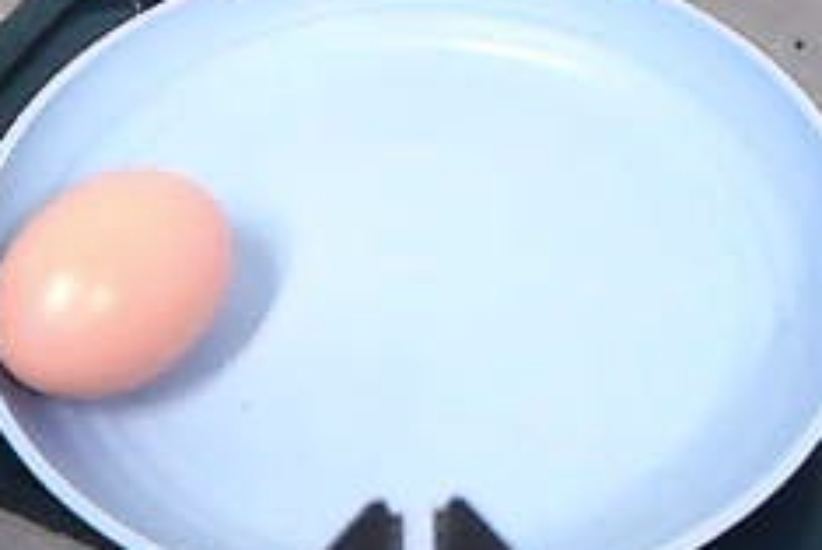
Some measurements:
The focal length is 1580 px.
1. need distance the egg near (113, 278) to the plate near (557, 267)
10.7 centimeters
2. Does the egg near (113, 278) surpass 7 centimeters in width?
nope
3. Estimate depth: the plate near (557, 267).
37.1 centimeters
